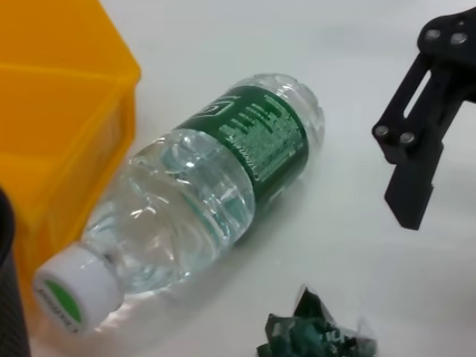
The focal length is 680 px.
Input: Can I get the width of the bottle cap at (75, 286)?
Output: 3.1 cm.
